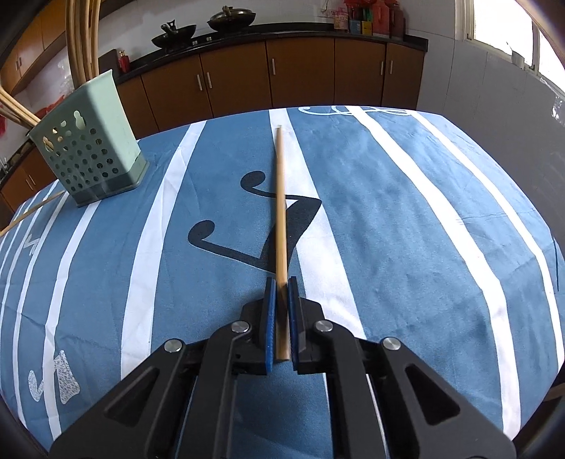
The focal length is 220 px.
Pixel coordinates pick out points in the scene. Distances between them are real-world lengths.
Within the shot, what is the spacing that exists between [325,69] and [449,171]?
49.62 inches

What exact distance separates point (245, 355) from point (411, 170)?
0.232 m

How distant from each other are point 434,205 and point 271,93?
4.244 feet

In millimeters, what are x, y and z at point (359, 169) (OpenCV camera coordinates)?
(77, -60, 204)

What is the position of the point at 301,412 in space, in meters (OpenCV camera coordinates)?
(0.010, 0.094, 0.083)

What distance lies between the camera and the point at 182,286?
135 millimetres

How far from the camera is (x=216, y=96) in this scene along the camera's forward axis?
1093 mm

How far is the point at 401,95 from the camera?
4.029 ft

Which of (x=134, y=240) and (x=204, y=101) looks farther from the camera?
(x=204, y=101)

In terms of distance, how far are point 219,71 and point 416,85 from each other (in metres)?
1.409

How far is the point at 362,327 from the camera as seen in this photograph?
110mm

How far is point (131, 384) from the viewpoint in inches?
1.71

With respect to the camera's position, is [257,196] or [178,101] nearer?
[257,196]

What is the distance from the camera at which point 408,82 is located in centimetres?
113.4

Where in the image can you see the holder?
(88, 148)

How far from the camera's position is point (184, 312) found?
123 millimetres

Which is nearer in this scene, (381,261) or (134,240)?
(381,261)

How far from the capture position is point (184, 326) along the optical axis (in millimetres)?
117
